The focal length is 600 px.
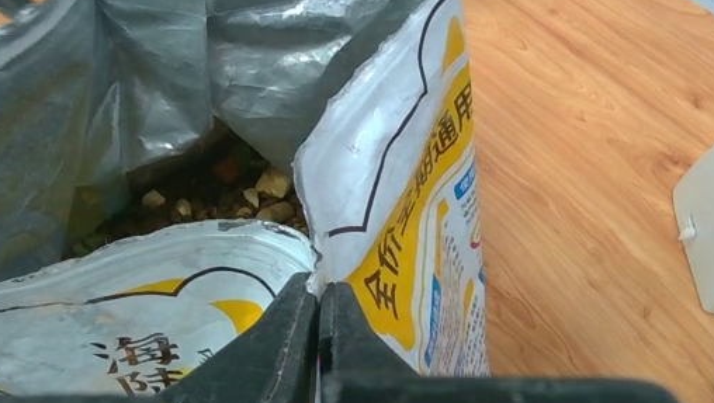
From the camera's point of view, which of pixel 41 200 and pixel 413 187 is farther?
pixel 41 200

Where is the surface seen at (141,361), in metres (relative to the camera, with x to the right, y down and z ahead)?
(-0.064, 0.047, 0.175)

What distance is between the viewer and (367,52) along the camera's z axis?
0.222 meters

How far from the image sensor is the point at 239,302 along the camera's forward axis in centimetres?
16.4

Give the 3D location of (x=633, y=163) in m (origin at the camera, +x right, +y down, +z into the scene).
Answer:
(0.216, -0.029, 0.475)

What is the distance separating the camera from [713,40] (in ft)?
1.732

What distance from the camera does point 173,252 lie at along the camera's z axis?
0.487ft

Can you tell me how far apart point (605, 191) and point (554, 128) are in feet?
0.224

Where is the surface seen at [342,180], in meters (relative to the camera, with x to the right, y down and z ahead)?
(-0.004, -0.005, 0.147)

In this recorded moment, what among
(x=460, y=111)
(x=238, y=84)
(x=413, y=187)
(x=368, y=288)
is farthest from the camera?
(x=238, y=84)

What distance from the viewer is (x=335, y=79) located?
0.750 feet

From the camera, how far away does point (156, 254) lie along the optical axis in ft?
0.485

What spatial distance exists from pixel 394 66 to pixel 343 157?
0.033m

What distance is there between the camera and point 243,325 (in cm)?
17.1

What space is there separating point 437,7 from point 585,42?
40.9 cm

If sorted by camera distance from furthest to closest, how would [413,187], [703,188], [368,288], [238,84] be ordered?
[703,188], [238,84], [413,187], [368,288]

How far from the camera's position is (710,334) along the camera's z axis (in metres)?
0.404

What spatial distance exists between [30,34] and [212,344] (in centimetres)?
11.2

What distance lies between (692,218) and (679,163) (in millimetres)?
63

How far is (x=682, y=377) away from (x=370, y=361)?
37.8 centimetres

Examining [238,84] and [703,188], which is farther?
[703,188]

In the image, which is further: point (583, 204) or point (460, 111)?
point (583, 204)

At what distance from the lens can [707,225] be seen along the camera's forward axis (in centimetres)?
40.7
